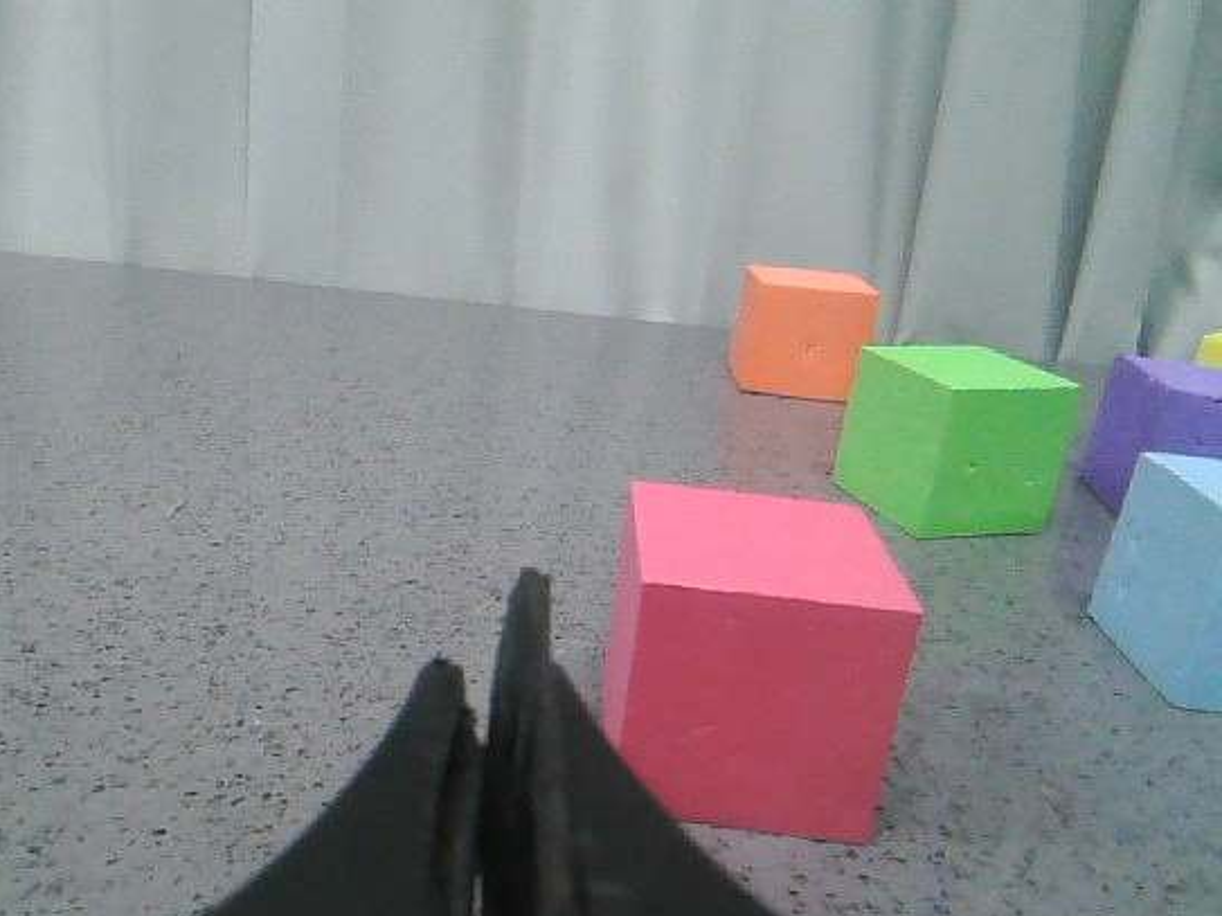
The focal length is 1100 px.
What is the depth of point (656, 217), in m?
0.740
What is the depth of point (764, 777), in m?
0.251
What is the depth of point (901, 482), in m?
0.439
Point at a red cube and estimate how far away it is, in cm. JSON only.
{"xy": [768, 613], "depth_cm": 23.7}
